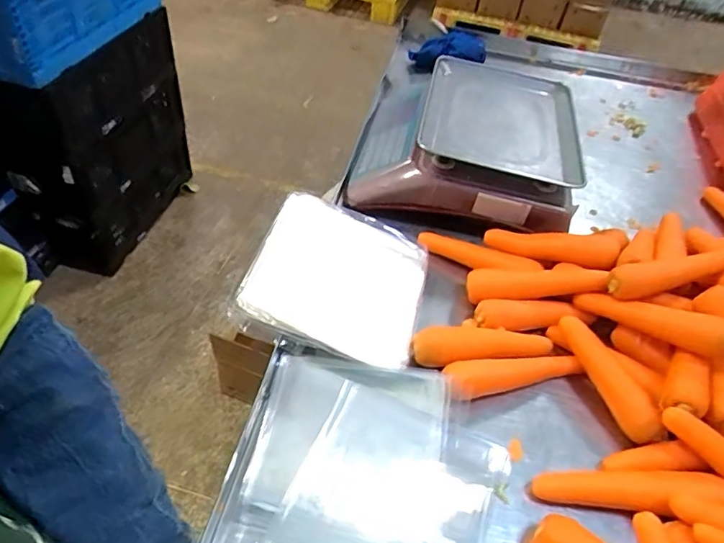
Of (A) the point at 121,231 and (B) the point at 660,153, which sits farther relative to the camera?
(A) the point at 121,231

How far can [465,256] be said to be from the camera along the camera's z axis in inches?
30.20

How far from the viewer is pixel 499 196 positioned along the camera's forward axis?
30.50 inches

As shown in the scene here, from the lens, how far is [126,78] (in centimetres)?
168.1

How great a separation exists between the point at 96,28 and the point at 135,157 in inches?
16.03

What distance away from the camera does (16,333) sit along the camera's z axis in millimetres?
336

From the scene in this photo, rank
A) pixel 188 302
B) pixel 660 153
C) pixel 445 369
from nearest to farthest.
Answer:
1. pixel 445 369
2. pixel 660 153
3. pixel 188 302

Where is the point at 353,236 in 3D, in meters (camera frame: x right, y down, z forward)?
(-0.012, -0.048, 0.749)

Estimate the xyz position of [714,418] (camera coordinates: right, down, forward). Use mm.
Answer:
(373, 155, 572)

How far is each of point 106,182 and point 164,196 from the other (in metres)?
0.320

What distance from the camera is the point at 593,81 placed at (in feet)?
4.307

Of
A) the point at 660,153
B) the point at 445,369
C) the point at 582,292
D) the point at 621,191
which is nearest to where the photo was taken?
the point at 445,369

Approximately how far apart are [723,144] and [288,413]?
3.497 feet

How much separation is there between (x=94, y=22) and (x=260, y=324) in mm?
1358

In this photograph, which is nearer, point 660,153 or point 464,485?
point 464,485

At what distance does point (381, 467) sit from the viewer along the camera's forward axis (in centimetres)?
54.0

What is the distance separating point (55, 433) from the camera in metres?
0.331

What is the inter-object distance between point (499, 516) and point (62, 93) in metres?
1.481

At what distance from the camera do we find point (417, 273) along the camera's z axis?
2.477 feet

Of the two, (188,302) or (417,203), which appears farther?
(188,302)

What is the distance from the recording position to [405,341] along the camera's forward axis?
31.49 inches

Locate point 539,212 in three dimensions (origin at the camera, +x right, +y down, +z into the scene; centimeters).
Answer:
(25.8, -8.6, 78.6)

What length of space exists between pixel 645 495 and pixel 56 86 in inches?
60.97
